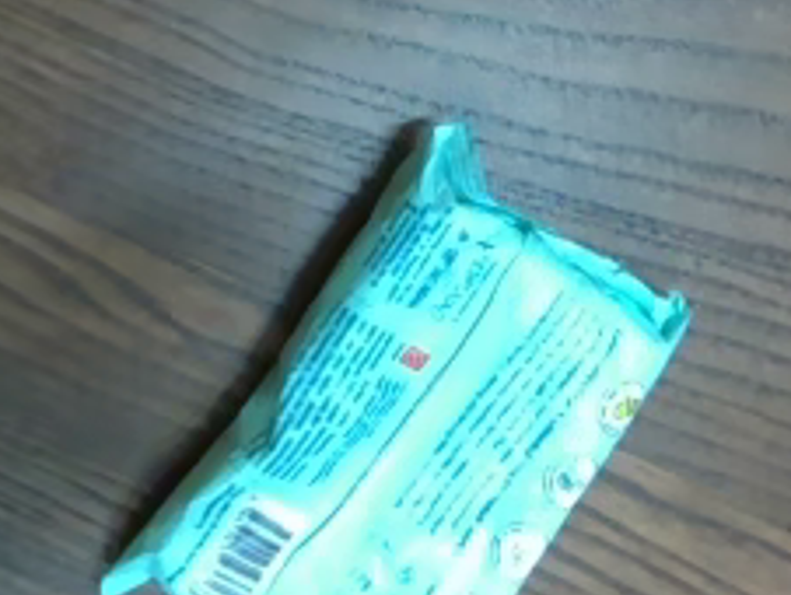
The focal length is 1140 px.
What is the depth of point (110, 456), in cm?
26.1
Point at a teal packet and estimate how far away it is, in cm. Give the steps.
Pixel: (341, 547)
Endpoints: (280, 360), (545, 549)
Apparent span = √((545 - 280)² + (549 - 360)²) = 325 px
True span ≈ 7.0 cm
Distance = focal length × true span / apparent span = 1140 × 7.0 / 325 = 24.6 cm
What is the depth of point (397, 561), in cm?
24.6
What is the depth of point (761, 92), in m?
0.276
